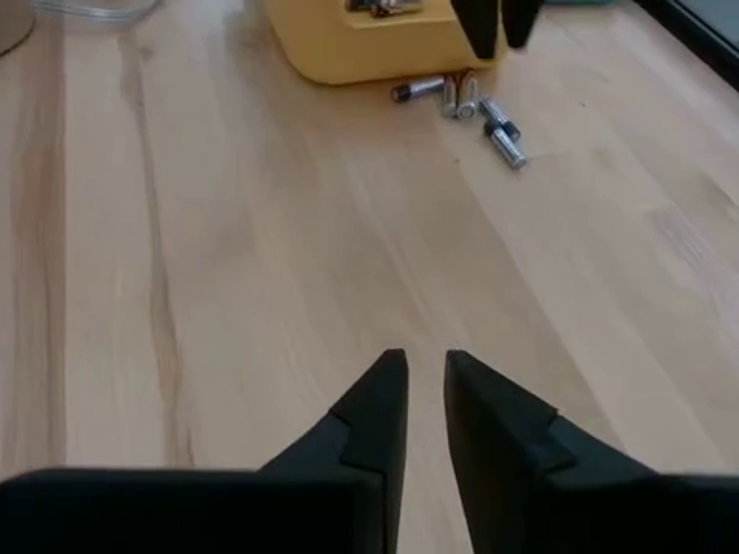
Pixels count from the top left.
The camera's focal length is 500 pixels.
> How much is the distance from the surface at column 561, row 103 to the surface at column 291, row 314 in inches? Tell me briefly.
About 10.5 in.
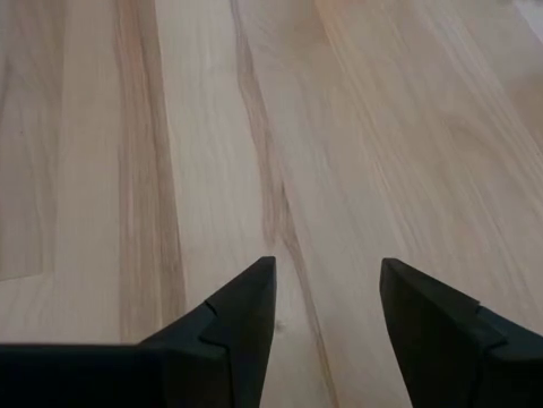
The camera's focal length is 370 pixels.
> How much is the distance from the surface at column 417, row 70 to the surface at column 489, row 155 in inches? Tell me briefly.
About 2.4 in.
